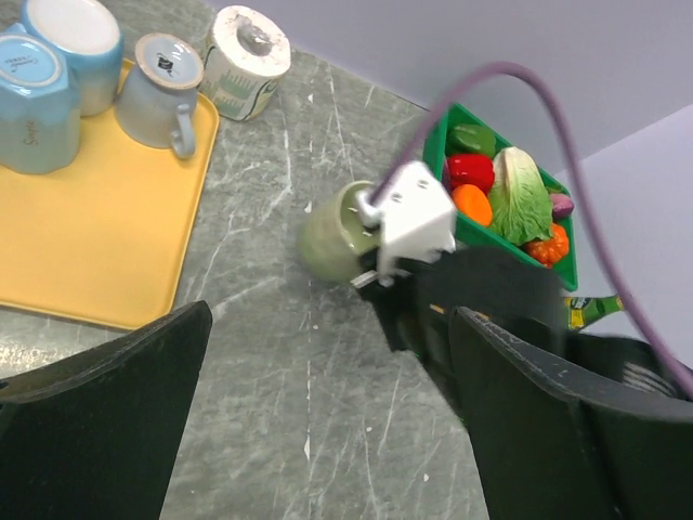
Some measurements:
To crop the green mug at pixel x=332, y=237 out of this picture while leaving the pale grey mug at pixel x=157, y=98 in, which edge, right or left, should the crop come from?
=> right
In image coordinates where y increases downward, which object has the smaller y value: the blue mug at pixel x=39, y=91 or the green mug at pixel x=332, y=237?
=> the blue mug
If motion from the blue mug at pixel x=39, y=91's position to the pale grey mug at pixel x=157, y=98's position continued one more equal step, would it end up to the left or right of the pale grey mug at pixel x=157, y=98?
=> right
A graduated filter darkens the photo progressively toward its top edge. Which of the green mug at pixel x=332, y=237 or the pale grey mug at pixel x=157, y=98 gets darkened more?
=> the pale grey mug
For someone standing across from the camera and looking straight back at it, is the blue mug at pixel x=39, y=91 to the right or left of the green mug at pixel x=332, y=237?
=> right
